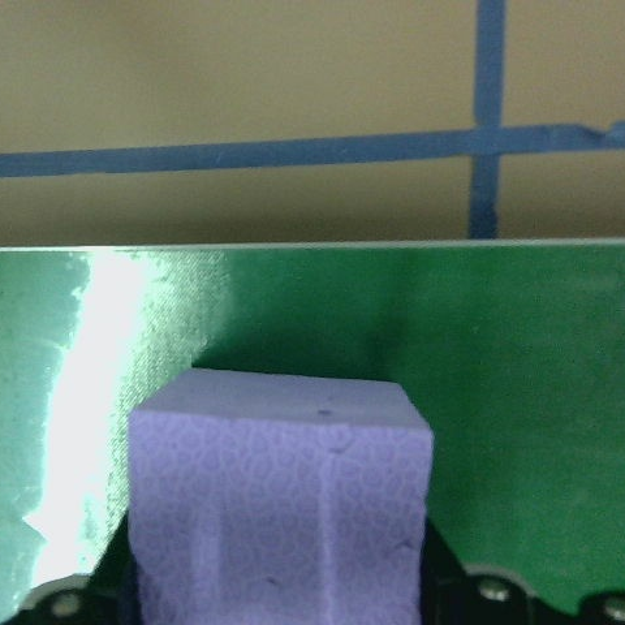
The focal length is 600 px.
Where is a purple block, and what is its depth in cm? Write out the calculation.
Location: (279, 487)
Endpoints: (132, 497), (425, 497)
Apparent size = 425 - 132 = 293 px
Real size ~ 6.1 cm
Distance from the camera = focal length * real size / apparent size = 600 * 6.1 / 293 = 12.5 cm
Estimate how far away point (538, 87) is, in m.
0.215
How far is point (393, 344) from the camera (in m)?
0.164
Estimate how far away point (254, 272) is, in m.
0.171
